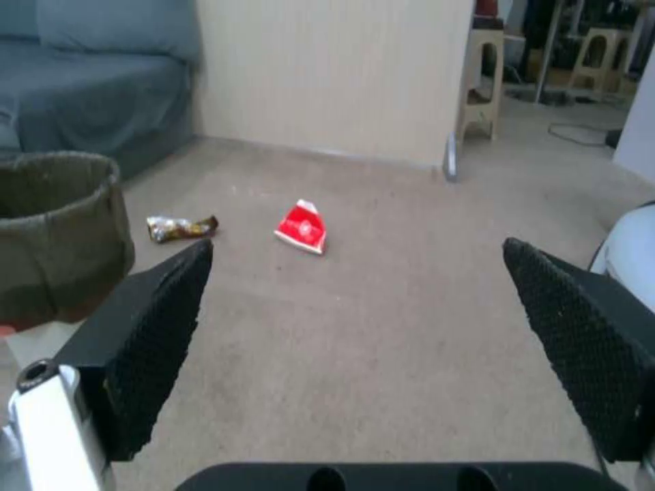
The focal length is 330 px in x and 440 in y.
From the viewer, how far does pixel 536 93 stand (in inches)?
117.22

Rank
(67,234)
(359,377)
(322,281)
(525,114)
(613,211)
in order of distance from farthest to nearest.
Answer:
(525,114) > (613,211) > (322,281) > (359,377) > (67,234)

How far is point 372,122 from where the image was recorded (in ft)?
4.97

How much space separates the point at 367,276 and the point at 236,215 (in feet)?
1.53

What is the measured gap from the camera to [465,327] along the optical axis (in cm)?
73.8

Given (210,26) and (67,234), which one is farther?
(210,26)

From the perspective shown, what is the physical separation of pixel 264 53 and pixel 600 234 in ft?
4.59

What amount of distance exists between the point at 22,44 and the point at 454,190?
1.87 m

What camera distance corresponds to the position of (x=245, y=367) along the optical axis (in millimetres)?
632

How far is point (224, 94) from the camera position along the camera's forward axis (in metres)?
1.60

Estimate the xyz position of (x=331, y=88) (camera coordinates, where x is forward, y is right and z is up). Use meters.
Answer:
(1.487, 0.014, 0.532)

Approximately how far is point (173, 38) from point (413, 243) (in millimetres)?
1230

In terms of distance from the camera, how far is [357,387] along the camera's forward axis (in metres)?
0.61

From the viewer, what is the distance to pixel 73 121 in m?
0.99

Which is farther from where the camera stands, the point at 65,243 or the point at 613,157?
the point at 613,157

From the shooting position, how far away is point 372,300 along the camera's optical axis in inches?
31.24

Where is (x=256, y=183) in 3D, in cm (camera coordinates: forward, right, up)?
(127.6, -27.3, 18.5)

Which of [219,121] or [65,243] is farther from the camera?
[219,121]

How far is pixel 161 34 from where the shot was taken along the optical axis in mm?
1420

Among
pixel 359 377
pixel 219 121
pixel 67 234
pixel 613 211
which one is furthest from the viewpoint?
pixel 219 121

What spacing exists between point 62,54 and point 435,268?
1558 millimetres

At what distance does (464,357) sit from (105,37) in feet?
5.43

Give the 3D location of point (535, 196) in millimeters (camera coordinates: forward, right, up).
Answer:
(1308, 824, 153)
